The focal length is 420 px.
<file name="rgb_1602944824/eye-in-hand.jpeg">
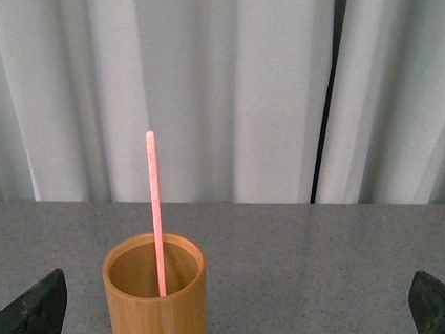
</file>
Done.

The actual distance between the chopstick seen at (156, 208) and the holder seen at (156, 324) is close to 9 centimeters.
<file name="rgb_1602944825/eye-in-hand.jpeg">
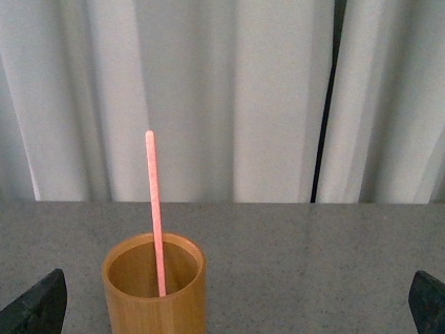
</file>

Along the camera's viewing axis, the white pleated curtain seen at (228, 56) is 58 centimeters out.
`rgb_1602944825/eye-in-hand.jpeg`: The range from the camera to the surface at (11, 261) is 51 centimeters.
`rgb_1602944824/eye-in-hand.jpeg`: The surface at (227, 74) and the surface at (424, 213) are 36 centimeters apart.
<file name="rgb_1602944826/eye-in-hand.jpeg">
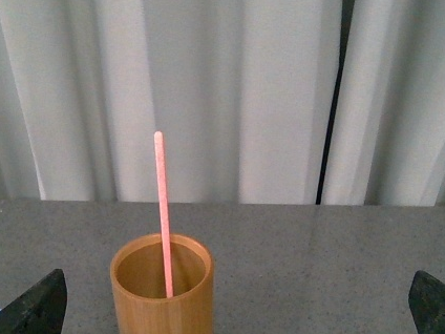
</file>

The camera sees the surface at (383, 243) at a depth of 57 centimeters.
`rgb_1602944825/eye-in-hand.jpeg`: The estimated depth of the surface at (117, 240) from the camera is 56 centimeters.
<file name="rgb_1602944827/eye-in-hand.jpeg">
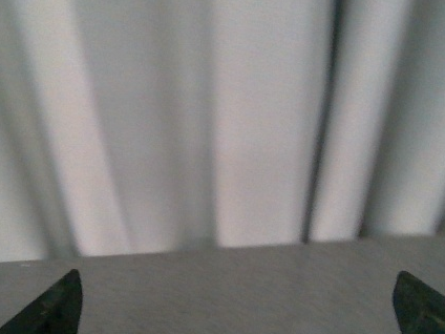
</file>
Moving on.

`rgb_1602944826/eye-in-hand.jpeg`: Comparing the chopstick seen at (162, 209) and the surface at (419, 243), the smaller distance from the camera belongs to the chopstick seen at (162, 209).
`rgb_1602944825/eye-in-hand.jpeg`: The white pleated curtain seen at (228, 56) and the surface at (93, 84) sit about 20 centimeters from each other.
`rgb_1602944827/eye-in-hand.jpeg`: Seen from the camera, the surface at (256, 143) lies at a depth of 48 centimeters.
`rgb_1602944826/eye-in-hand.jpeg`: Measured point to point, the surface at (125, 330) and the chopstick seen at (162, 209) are 10 centimeters apart.
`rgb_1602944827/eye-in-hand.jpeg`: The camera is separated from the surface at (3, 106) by 44 centimeters.
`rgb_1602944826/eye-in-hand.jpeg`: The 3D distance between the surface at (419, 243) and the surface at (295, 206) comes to 17 centimeters.
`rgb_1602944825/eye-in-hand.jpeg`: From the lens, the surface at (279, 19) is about 52 centimeters away.
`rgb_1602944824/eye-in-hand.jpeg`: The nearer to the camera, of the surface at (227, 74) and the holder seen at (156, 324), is the holder seen at (156, 324).
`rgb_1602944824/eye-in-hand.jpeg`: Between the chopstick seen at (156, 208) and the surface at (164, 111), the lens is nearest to the chopstick seen at (156, 208).
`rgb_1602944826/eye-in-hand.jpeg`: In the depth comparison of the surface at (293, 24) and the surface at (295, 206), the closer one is the surface at (293, 24).
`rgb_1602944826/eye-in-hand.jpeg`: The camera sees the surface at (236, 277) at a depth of 50 centimeters.
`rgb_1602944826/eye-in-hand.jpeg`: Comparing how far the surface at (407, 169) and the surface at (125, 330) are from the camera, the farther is the surface at (407, 169).
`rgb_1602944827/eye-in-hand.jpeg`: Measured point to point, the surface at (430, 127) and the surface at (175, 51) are 31 centimeters apart.
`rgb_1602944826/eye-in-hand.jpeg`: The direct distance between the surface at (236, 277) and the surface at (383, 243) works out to 21 centimeters.
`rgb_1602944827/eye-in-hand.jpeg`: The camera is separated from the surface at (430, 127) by 50 centimeters.
